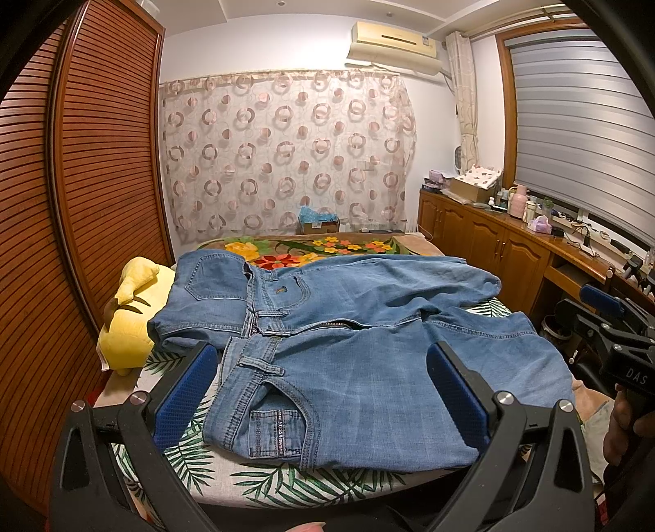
| the floral blanket near (328, 246) depth (from camera) | 136.3 centimetres |
| the yellow plush toy near (131, 311) depth (from camera) | 47.2 centimetres |
| point (465, 453) depth (from camera) | 16.8 centimetres |
| the leaf-print sheet near (287, 479) depth (from camera) | 17.3 centimetres |
